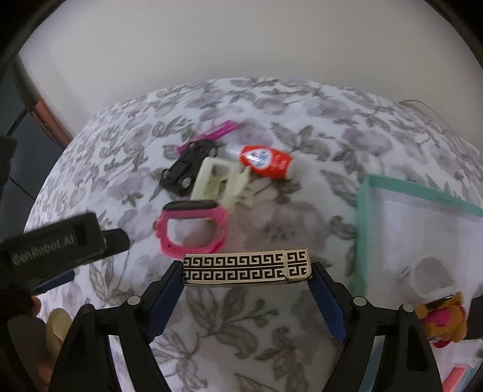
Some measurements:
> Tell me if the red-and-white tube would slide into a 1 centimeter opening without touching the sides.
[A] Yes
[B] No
B
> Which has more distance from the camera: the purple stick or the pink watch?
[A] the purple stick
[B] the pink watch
A
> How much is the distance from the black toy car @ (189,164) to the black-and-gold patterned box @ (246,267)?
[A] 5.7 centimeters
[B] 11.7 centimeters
B
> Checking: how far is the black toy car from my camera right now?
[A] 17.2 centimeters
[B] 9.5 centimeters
A
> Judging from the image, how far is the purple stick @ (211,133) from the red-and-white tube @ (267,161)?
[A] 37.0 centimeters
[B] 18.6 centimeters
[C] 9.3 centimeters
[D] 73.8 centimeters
C
